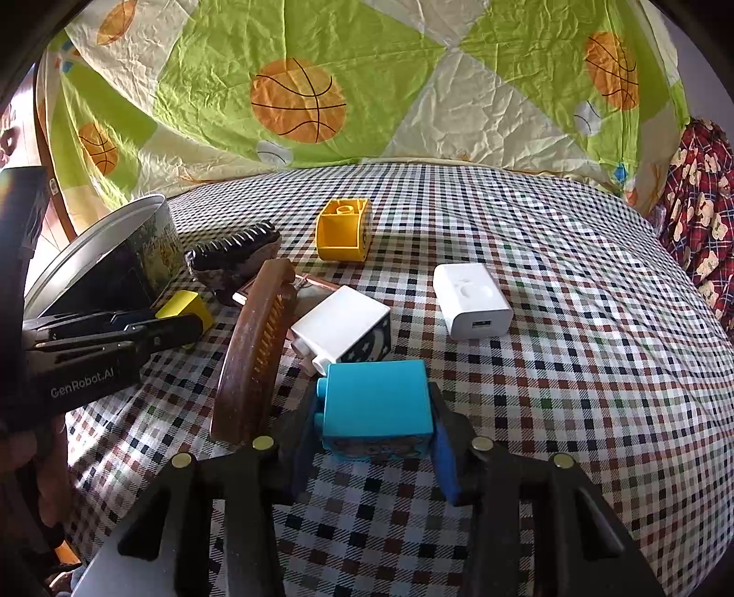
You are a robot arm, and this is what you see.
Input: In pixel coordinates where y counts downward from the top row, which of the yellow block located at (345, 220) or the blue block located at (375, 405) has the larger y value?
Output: the blue block
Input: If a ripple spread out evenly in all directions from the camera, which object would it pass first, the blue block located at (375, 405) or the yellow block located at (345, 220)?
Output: the blue block
